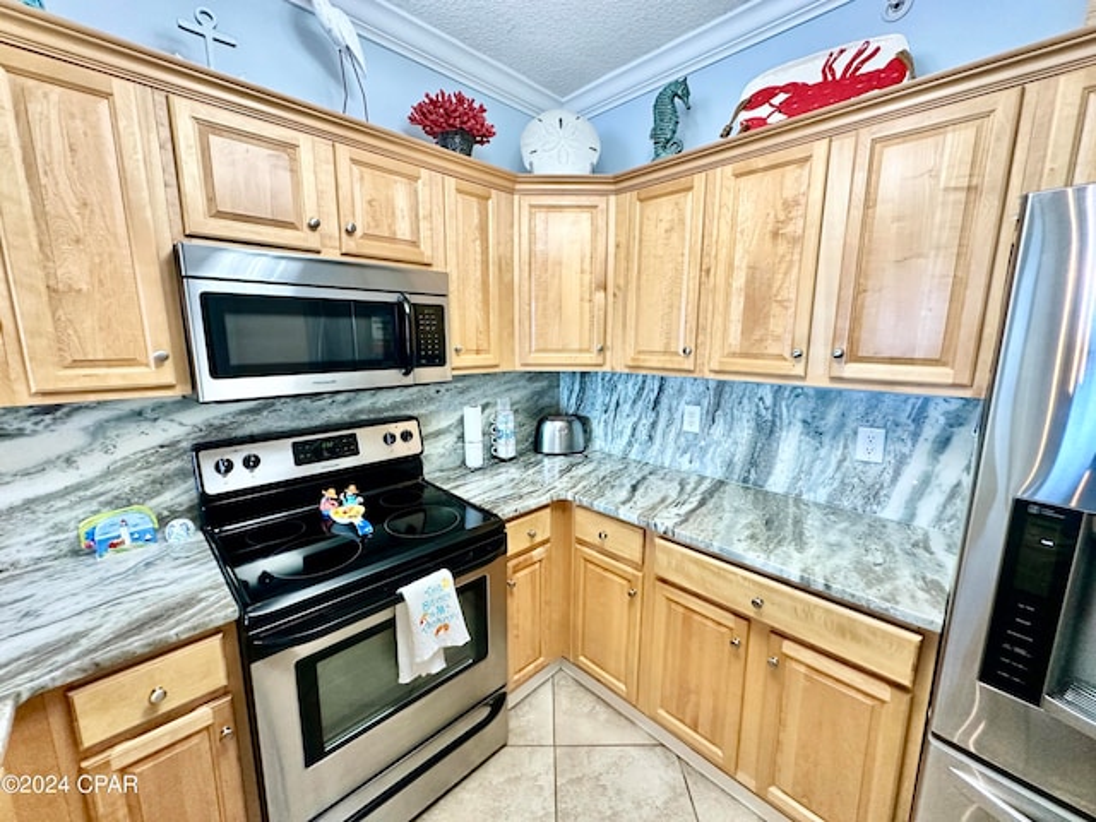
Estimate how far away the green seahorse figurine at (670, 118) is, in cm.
179.9
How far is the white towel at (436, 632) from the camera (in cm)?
133.7
